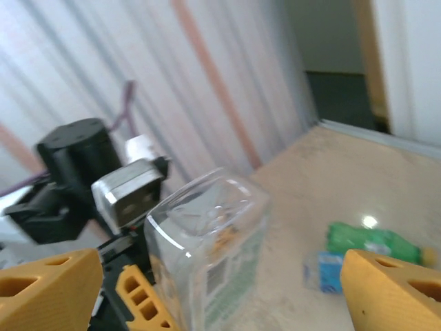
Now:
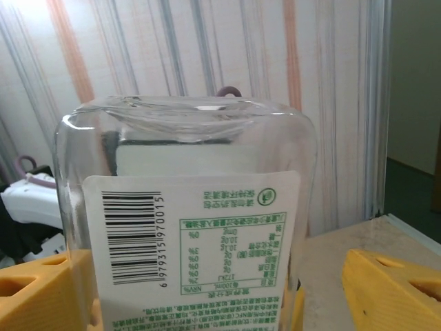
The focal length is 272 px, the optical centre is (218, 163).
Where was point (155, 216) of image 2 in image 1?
moved
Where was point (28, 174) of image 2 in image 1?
out of view
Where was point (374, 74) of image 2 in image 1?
out of view
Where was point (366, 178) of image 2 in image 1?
[294, 95]
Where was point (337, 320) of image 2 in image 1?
[293, 225]
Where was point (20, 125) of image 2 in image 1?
out of view
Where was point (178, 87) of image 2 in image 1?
[73, 68]
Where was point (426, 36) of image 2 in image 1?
out of view
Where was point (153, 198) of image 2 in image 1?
moved
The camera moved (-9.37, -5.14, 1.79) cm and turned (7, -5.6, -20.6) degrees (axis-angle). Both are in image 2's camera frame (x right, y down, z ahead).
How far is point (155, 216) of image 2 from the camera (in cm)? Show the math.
In image 1: it moved, so can't triangulate
Estimated depth ≈ 6.5 cm
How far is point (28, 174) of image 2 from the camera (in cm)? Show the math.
In image 1: out of view, so can't triangulate
Estimated depth ≈ 39.6 cm
